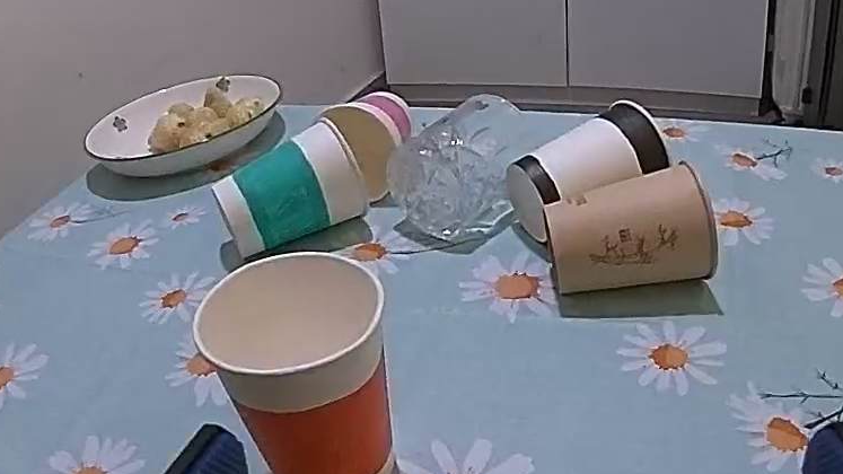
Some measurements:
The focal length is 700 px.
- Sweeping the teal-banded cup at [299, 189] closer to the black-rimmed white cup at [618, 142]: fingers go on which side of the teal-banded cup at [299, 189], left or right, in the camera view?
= left
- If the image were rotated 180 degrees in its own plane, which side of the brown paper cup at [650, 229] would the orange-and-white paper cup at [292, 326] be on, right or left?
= right
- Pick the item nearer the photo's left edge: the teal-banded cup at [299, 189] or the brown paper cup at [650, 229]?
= the teal-banded cup
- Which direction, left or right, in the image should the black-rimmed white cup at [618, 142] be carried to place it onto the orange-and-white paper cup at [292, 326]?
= left
